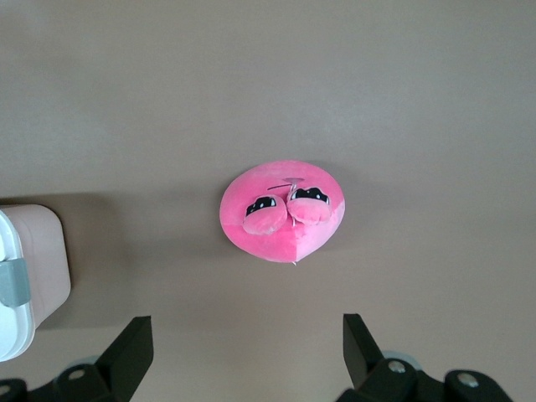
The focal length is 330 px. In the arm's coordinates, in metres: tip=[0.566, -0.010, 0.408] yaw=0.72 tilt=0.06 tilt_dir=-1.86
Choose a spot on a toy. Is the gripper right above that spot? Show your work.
Toy: at (281, 208)
Where the gripper would land: (269, 225)
Gap right in the image ≈ 0.015 m
Gap up in the image ≈ 0.017 m
Image right, in the arm's axes = (cos(yaw), sin(yaw)) = (cos(0.72), sin(0.72)) = (0.752, 0.659)
Image up, in the arm's axes = (-sin(yaw), cos(yaw)) = (-0.659, 0.752)
Move = gap right × image right + gap up × image up = 0.015 × (0.752, 0.659) + 0.017 × (-0.659, 0.752) = (0.000, 0.023) m
New position = tip + move = (0.566, -0.010) + (0.000, 0.023) = (0.566, 0.013) m
Length of the move = √(0.000² + 0.023²) = 0.023 m
Lined up (within 0.02 m)? 0.023 ≥ 0.02, so no
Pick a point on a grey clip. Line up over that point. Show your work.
Grey clip: at (13, 271)
Where the gripper would land: (269, 225)
Gap right in the image ≈ -0.350 m
Gap up in the image ≈ -0.072 m
Image right, in the arm's axes = (cos(yaw), sin(yaw)) = (cos(0.72), sin(0.72)) = (0.752, 0.659)
Image up, in the arm's axes = (-sin(yaw), cos(yaw)) = (-0.659, 0.752)
Move = gap right × image right + gap up × image up = -0.350 × (0.752, 0.659) + (-0.072) × (-0.659, 0.752) = (-0.216, -0.285) m
New position = tip + move = (0.566, -0.010) + (-0.216, -0.285) = (0.350, -0.295) m
Length of the move = √((-0.216)² + (-0.285)²) = 0.358 m
Already lined up (within 0.02 m)? 0.358 ≥ 0.02, so no
